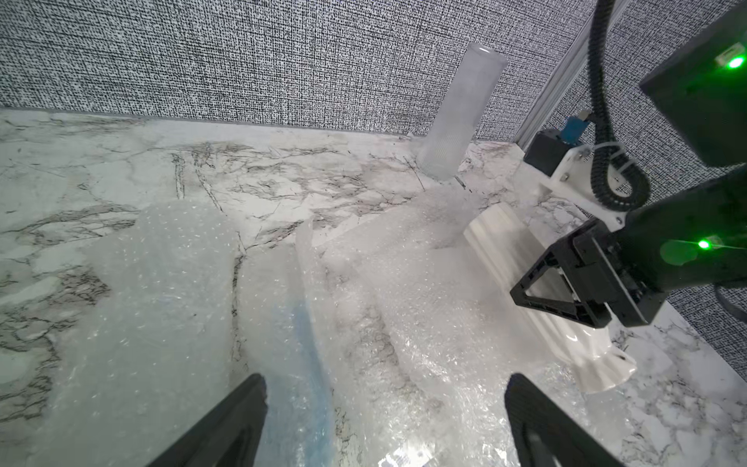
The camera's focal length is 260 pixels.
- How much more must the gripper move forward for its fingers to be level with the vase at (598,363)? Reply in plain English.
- Moving straight along its axis, the tool tip reaches the level of the vase at (598,363) after 9.0 centimetres.
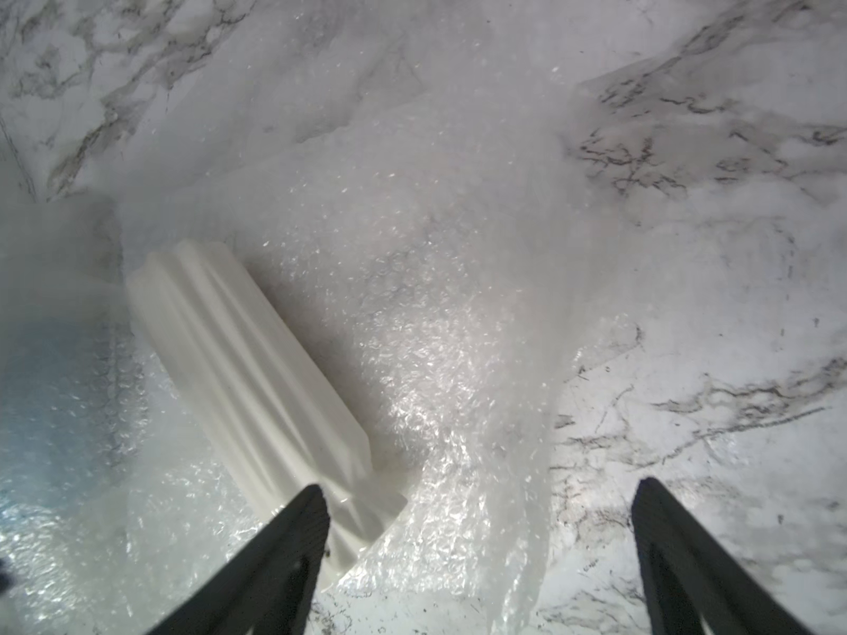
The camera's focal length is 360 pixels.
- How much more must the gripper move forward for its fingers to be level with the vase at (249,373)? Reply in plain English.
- Moving straight along its axis, the tool tip reaches the level of the vase at (249,373) after 9.3 centimetres.
